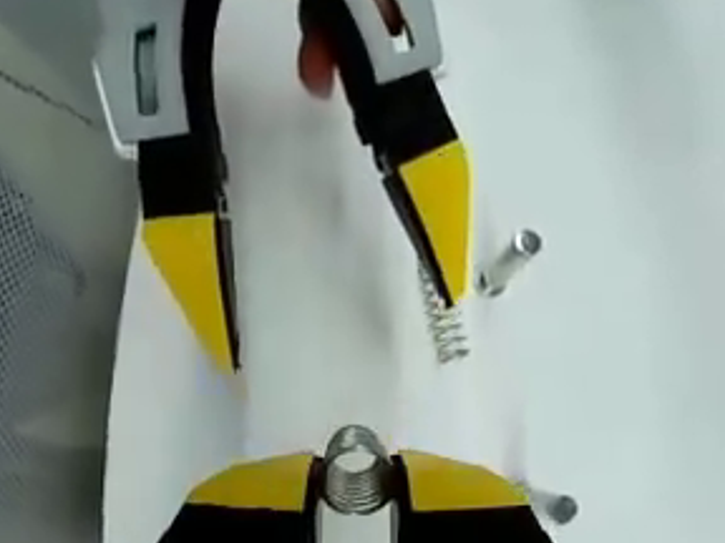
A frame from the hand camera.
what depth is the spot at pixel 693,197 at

290 millimetres

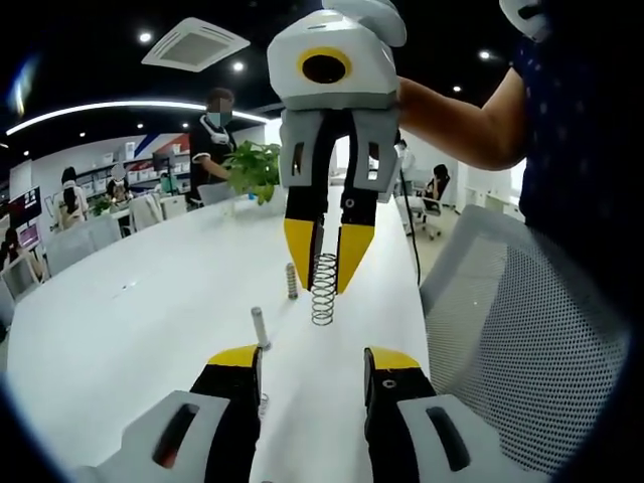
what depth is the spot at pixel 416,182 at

3815 millimetres

